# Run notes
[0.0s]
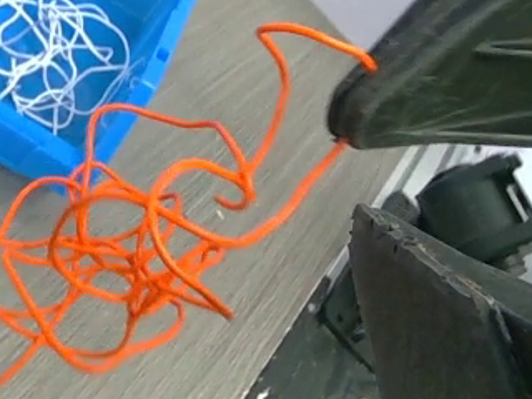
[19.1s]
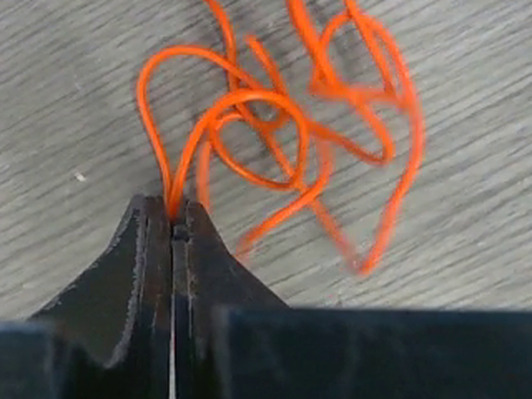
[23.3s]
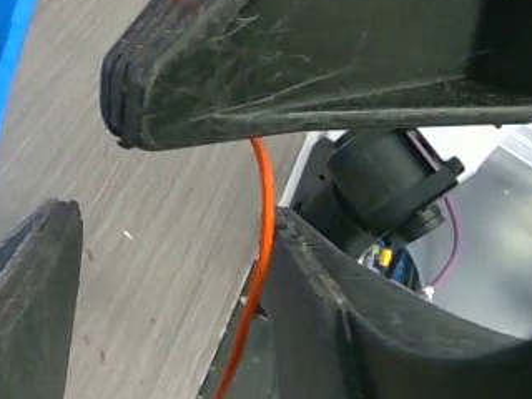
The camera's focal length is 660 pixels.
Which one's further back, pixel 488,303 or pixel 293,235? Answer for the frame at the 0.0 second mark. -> pixel 293,235
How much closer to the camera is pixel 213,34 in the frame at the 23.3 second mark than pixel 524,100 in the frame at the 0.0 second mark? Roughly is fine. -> 9 cm
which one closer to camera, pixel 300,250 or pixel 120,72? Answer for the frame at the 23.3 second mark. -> pixel 120,72
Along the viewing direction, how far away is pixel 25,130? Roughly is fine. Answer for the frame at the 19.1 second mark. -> 15 cm
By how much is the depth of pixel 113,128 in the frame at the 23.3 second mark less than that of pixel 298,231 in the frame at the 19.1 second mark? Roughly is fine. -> 7 cm
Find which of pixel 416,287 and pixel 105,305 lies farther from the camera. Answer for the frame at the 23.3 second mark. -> pixel 416,287
